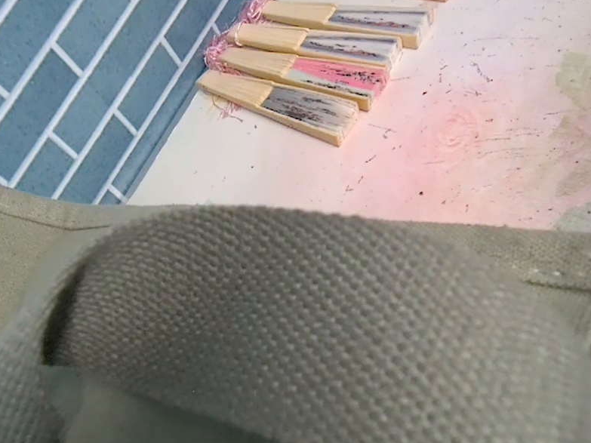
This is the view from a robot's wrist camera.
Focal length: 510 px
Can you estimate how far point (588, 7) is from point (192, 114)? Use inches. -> It comes to 14.8 inches.
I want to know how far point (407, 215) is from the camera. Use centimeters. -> Maybe 40.1 centimeters.
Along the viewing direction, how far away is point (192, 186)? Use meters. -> 0.523 meters, roughly.
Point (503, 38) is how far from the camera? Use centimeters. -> Close to 44.7 centimeters.
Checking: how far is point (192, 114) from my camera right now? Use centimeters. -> Estimated at 57.9 centimeters.
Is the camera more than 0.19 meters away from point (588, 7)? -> yes
